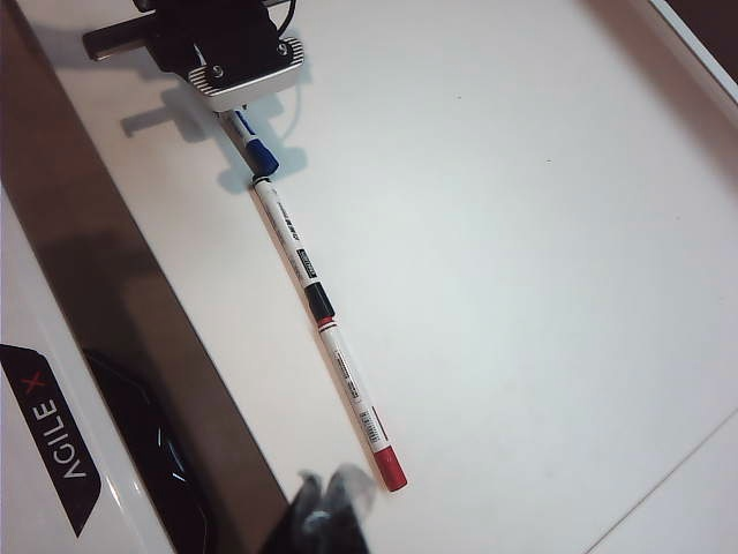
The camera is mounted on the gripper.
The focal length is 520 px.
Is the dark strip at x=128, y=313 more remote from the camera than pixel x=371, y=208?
Yep.

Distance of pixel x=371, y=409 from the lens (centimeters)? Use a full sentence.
Pixel x=371, y=409 appears at a camera distance of 41.8 cm.

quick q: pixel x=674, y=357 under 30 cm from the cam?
Nope.

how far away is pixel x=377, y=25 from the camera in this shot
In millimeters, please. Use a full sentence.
Along the camera's viewing axis, pixel x=377, y=25 is 578 mm out.

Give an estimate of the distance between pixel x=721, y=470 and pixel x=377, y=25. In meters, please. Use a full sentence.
The direct distance between pixel x=721, y=470 and pixel x=377, y=25 works out to 0.560 m.

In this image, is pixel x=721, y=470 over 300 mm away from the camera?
Yep.

